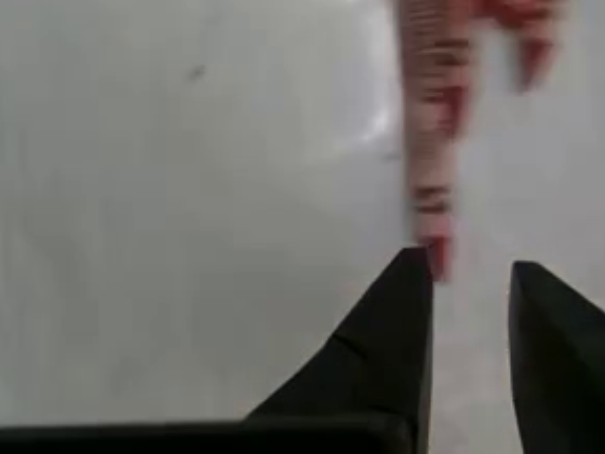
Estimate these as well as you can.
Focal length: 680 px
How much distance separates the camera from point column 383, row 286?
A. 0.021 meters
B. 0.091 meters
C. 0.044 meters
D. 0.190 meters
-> B
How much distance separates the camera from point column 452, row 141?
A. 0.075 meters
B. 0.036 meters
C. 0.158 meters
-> C
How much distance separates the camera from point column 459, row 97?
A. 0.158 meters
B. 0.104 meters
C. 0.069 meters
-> A
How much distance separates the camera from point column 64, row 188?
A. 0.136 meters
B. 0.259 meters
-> A
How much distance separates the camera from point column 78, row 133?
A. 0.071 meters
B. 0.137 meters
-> B
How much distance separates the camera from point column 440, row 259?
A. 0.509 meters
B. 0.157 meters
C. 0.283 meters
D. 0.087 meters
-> B
